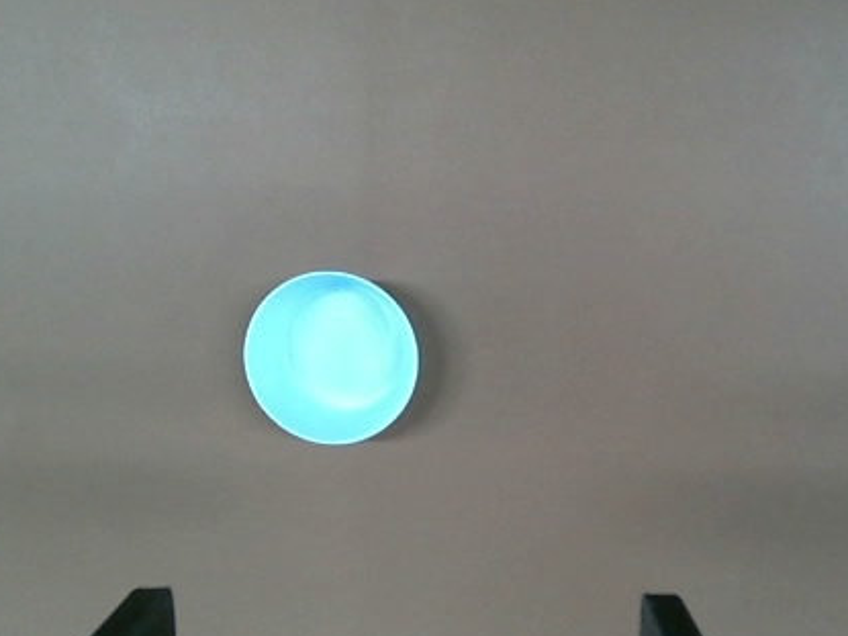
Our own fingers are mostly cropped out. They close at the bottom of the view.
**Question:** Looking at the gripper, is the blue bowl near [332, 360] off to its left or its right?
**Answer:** left

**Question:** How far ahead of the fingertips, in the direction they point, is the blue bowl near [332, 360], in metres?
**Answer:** 0.41m more.

